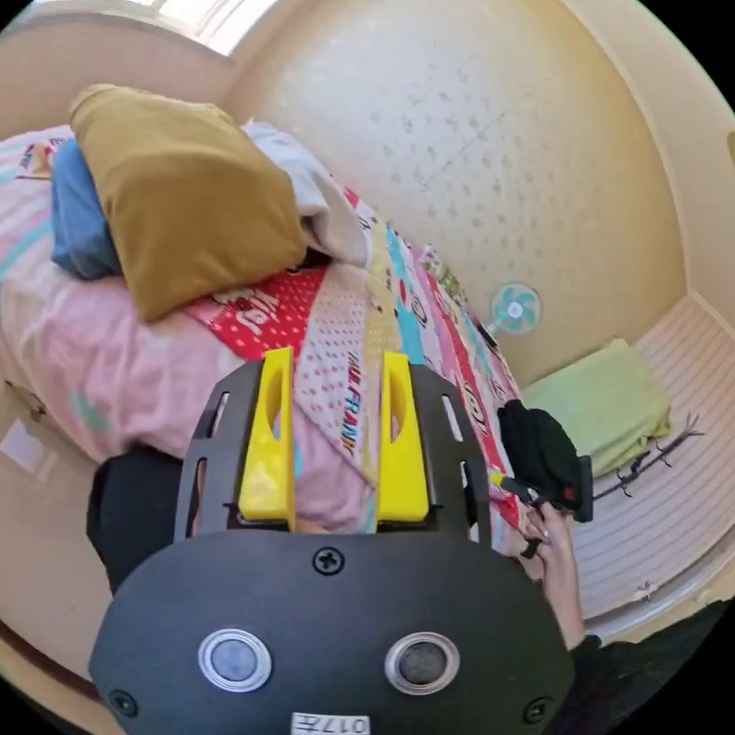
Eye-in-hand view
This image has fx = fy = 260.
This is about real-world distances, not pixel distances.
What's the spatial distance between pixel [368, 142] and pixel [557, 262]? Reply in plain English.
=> I'd say 1.70 m.
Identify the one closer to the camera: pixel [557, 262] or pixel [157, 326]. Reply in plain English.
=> Pixel [157, 326], I think.
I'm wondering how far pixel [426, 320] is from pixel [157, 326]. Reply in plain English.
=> I'd say 0.87 m.
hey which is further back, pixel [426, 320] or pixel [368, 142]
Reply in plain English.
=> Pixel [368, 142], it's more distant.
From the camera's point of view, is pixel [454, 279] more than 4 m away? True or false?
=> False.
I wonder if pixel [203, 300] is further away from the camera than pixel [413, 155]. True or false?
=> False.
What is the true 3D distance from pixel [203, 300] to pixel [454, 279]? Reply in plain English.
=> 1.78 m
